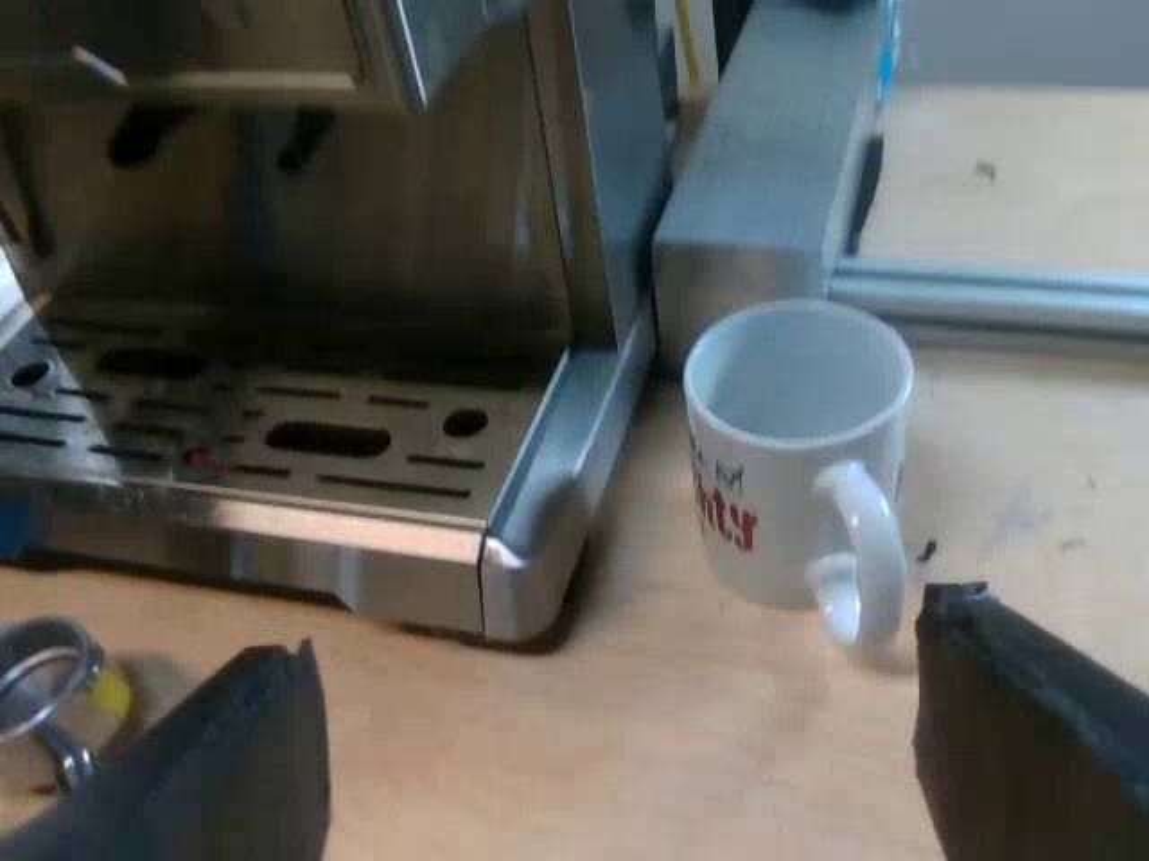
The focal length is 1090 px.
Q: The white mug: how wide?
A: about 76 mm
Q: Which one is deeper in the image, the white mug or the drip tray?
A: the drip tray
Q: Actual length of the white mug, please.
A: about 121 mm
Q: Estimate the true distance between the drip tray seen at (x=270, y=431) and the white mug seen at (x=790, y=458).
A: about 226 mm
